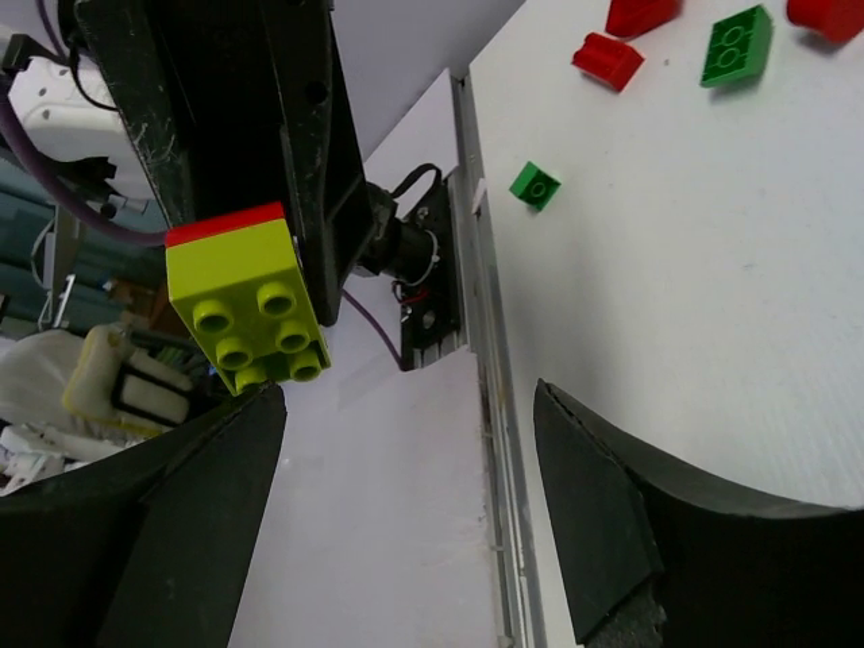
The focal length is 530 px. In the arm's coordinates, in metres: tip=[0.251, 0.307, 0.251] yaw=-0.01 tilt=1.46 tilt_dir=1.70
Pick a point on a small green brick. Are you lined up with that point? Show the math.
Small green brick: at (739, 46)
Where the gripper would land if lowered straight down: (757, 500)
Gap right in the image ≈ 0.076 m, ignoring height (the point only appears left of the landing spot because of the viewpoint)
Gap up in the image ≈ 0.280 m
Image right, in the arm's axes = (cos(yaw), sin(yaw)) = (cos(-0.01), sin(-0.01)) = (1.000, -0.010)
Image up, in the arm's axes = (-sin(yaw), cos(yaw)) = (0.010, 1.000)
Move = gap right × image right + gap up × image up = 0.076 × (1.000, -0.010) + 0.280 × (0.010, 1.000) = (0.079, 0.279) m
Target = tip + move = (0.251, 0.307) + (0.079, 0.279) = (0.330, 0.586) m
Distance to move = √(0.079² + 0.279²) = 0.290 m
Lined up (within 0.02 m)? 0.290 ≥ 0.02, so no
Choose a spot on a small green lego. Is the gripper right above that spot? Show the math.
Small green lego: at (535, 188)
Where the gripper would land if lowered straight down: (757, 500)
Gap right in the image ≈ -0.107 m
Gap up in the image ≈ 0.290 m
Image right, in the arm's axes = (cos(yaw), sin(yaw)) = (cos(-0.01), sin(-0.01)) = (1.000, -0.010)
Image up, in the arm's axes = (-sin(yaw), cos(yaw)) = (0.010, 1.000)
Move = gap right × image right + gap up × image up = -0.107 × (1.000, -0.010) + 0.290 × (0.010, 1.000) = (-0.104, 0.291) m
Target = tip + move = (0.251, 0.307) + (-0.104, 0.291) = (0.147, 0.598) m
Distance to move = √((-0.104)² + 0.291²) = 0.309 m
Lined up (within 0.02 m)? 0.309 ≥ 0.02, so no
